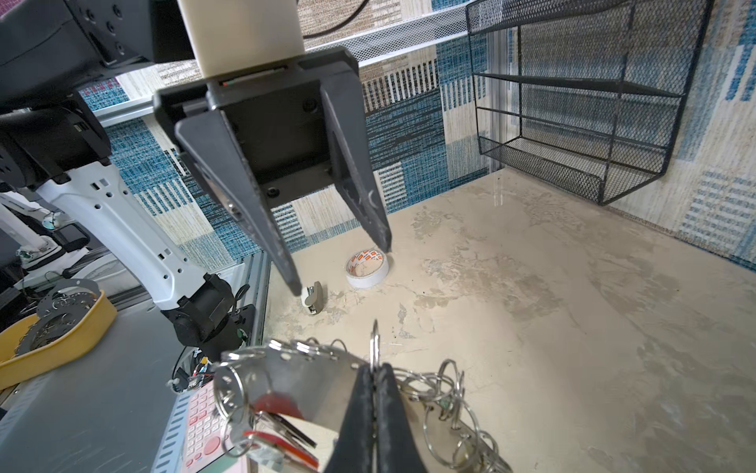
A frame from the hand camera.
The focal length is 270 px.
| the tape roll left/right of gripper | left |
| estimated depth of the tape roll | 54.4 centimeters |
